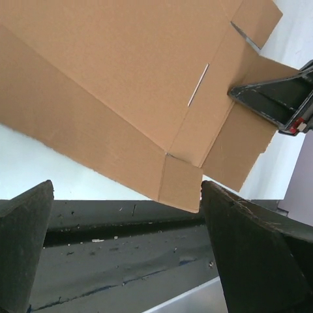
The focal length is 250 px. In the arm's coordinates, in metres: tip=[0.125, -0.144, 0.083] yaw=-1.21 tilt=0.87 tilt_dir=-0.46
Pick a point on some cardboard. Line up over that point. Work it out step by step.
Cardboard: pixel (114, 72)
Going straight down, the gripper lands at: (63, 153)
Offset right in the image ≈ 0.053 m
Offset up in the image ≈ 0.061 m
Image right, in the arm's axes = (cos(yaw), sin(yaw)) = (cos(-1.21), sin(-1.21)) = (0.353, -0.936)
Image up, in the arm's axes = (-sin(yaw), cos(yaw)) = (0.936, 0.353)
Move = offset right * image right + offset up * image up = 0.053 * (0.353, -0.936) + 0.061 * (0.936, 0.353) = (0.076, -0.028) m
Goal = tip + move = (0.125, -0.144) + (0.076, -0.028) = (0.201, -0.172) m
Length of the move = sqrt(0.076^2 + (-0.028)^2) = 0.081 m
Already lined up (within 0.02 m)? 0.081 >= 0.02, so no
